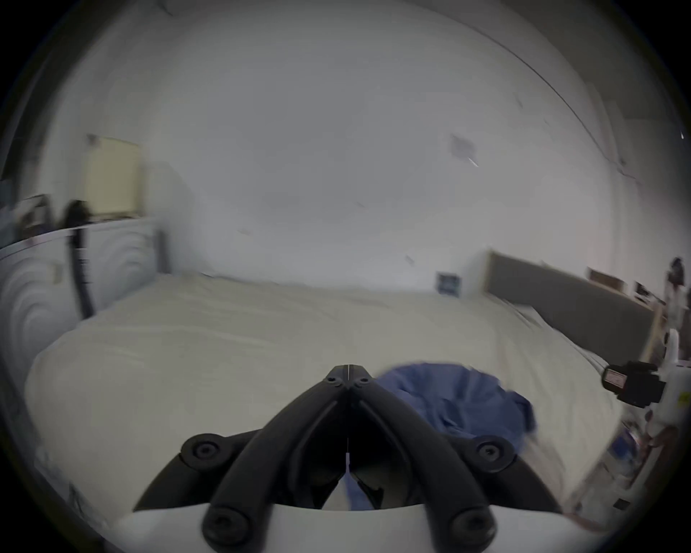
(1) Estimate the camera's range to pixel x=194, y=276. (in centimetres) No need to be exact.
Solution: about 100 centimetres
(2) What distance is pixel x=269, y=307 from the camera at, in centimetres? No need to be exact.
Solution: about 78 centimetres
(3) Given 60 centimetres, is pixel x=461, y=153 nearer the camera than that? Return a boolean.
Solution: false
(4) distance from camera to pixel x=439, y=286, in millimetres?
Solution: about 1224 millimetres
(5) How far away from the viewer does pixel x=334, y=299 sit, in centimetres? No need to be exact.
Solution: about 97 centimetres
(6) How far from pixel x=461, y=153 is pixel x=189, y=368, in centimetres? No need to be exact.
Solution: about 166 centimetres
